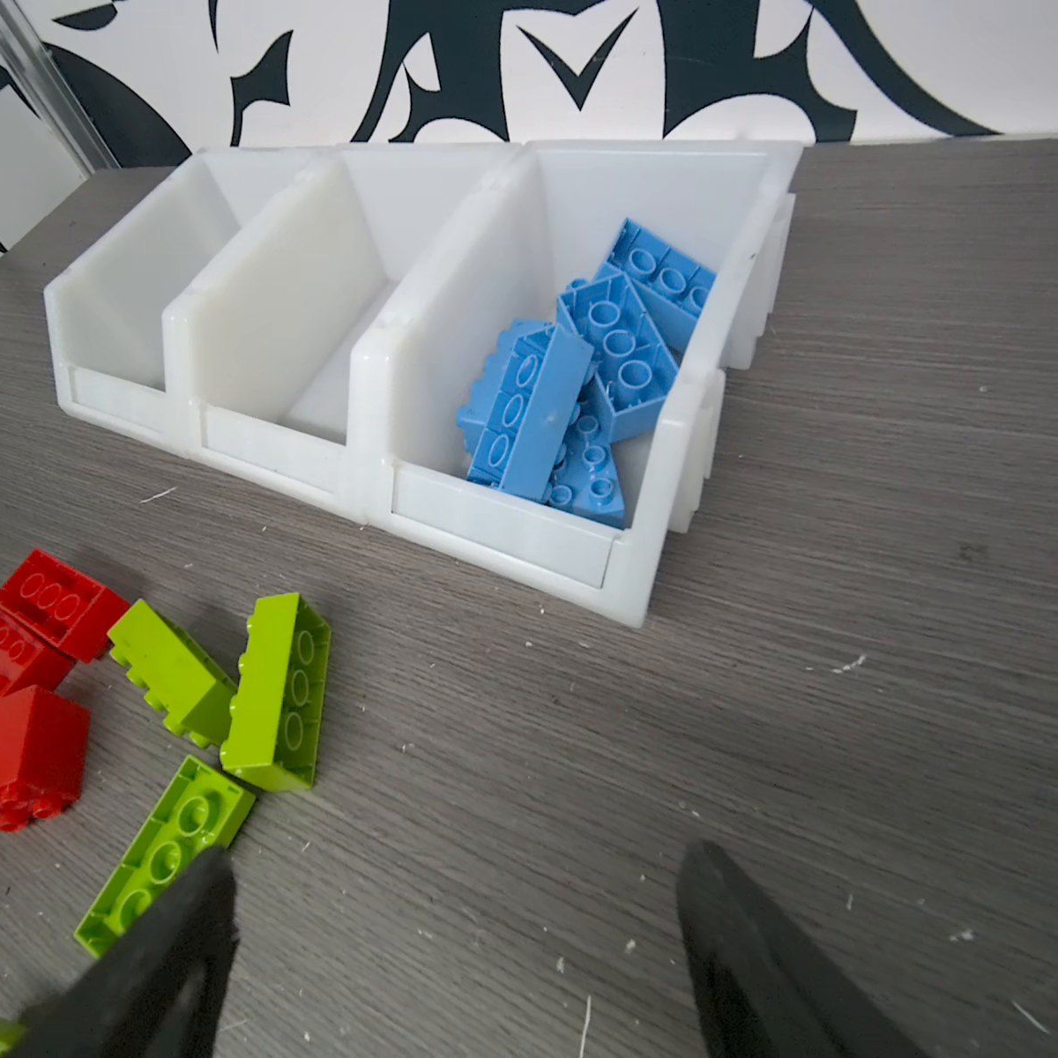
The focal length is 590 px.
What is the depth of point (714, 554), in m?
0.23
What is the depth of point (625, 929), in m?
0.18
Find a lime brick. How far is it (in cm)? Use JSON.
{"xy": [201, 809], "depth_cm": 22.5}
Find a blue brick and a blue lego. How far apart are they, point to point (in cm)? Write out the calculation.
Blue brick: pixel (600, 306), depth: about 25.3 cm
Blue lego: pixel (547, 368), depth: about 22.7 cm
Offset in the image plane: about 4.1 cm
Depth offset = 25.3 - 22.7 = 2.6 cm
Total distance = sqrt(offset in the image plane^2 + depth offset^2) = sqrt(4.1^2 + 2.6^2) = 4.9 cm
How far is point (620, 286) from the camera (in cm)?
25.8
